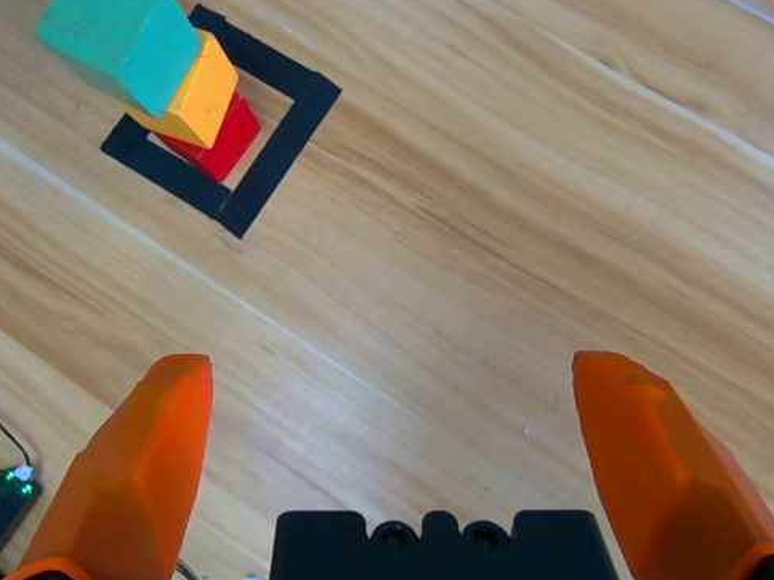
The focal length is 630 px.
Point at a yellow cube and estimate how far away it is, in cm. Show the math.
Position in the image: (199, 106)
Opposite edges: (162, 133), (229, 63)
Span in pixels = √((229 - 162)² + (133 - 63)²) = 97 px
Real span ≈ 4.7 cm
Depth = focal length × real span / span in pixels = 630 × 4.7 / 97 = 30.5 cm
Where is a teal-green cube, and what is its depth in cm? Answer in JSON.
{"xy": [114, 23], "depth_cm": 23.8}
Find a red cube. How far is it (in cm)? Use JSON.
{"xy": [237, 130], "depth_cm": 33.3}
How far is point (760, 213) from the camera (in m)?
0.329
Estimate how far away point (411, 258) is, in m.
0.343
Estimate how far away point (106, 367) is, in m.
0.352
